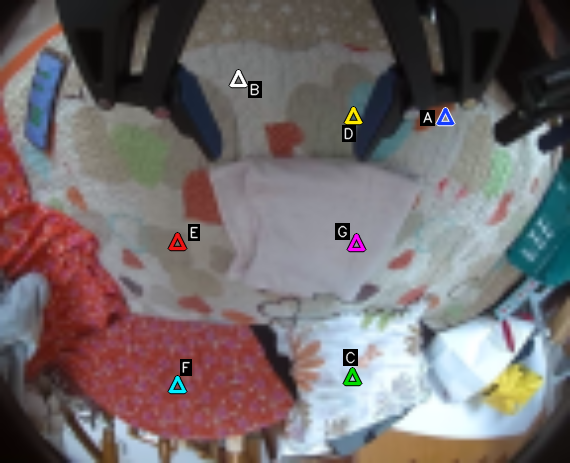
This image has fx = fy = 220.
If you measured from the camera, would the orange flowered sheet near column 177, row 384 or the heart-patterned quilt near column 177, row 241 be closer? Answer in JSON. {"result": "heart-patterned quilt"}
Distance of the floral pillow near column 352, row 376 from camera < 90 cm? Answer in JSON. {"result": true}
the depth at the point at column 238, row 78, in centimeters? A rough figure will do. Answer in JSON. {"result_cm": 18}
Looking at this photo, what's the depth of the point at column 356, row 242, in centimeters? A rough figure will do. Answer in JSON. {"result_cm": 27}
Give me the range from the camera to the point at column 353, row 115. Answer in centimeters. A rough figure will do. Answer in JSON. {"result_cm": 20}
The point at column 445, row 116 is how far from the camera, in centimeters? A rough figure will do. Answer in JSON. {"result_cm": 20}
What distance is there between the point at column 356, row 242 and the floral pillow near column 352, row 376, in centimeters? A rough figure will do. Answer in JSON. {"result_cm": 40}
